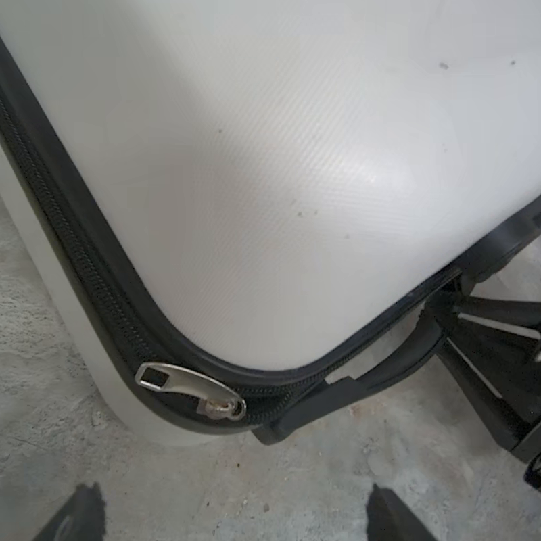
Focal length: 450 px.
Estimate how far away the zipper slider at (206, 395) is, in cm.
14.6
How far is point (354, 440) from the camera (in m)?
0.284
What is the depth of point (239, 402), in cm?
14.5
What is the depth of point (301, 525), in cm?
24.8
